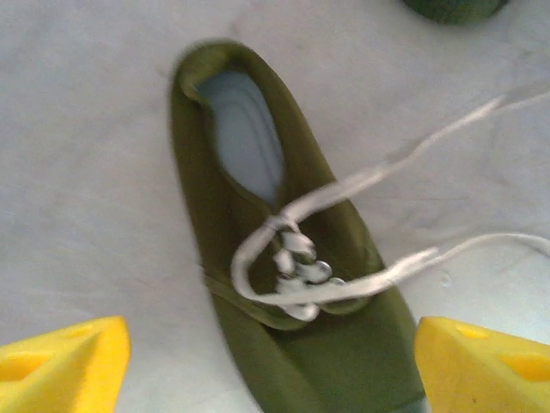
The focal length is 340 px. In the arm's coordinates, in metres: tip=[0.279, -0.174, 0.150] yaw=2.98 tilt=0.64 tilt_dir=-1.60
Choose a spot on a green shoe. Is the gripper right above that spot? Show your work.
Green shoe: pixel (335, 357)
Spot straight below the gripper: (286, 306)
Gap right in the picture: about 0.025 m
Gap up in the picture: about -0.028 m
Picture right, in the arm's axes = (cos(yaw), sin(yaw)) = (cos(2.98), sin(2.98)) = (-0.987, 0.161)
Picture up, in the arm's axes = (-sin(yaw), cos(yaw)) = (-0.161, -0.987)
Move = gap right * picture right + gap up * picture up = 0.025 * (-0.987, 0.161) + (-0.028) * (-0.161, -0.987) = (-0.020, 0.032) m
New position = tip + move = (0.279, -0.174) + (-0.020, 0.032) = (0.259, -0.142) m
Length of the move = sqrt((-0.020)^2 + 0.032^2) = 0.038 m
Lined up (within 0.02 m)? 0.038 >= 0.02, so no
